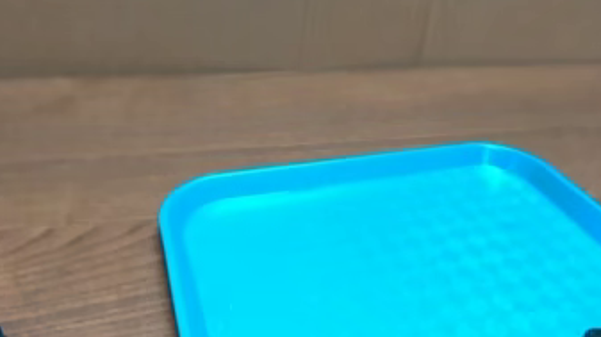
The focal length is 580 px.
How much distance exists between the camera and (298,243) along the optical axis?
37.7cm

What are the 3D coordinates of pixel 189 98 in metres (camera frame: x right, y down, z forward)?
(-0.106, -0.067, 0.554)

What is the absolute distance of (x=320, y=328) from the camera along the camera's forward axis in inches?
12.52

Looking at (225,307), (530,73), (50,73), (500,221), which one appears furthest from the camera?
(530,73)

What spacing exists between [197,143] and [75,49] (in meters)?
0.19

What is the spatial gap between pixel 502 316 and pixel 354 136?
8.69 inches

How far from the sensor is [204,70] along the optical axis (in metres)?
0.61

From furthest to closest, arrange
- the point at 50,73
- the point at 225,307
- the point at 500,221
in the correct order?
1. the point at 50,73
2. the point at 500,221
3. the point at 225,307

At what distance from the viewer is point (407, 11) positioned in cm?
62.8

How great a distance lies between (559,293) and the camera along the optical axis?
35.5cm

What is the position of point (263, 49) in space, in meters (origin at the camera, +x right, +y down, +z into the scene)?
(-0.040, -0.128, 0.614)

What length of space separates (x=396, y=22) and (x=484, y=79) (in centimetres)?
11.8

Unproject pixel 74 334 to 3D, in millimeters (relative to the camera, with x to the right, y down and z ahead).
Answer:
(-119, 87, 304)

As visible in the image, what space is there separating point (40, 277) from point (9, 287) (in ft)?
0.06

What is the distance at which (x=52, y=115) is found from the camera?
1.673 ft

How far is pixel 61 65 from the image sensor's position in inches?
22.69

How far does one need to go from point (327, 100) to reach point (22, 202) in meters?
0.29

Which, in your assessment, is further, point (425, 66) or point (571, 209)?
point (425, 66)

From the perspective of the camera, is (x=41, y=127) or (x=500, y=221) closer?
(x=500, y=221)

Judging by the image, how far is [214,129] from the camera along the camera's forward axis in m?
0.51

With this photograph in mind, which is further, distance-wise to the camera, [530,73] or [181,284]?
[530,73]

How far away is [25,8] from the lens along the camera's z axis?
21.18 inches

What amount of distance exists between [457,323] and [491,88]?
0.36m
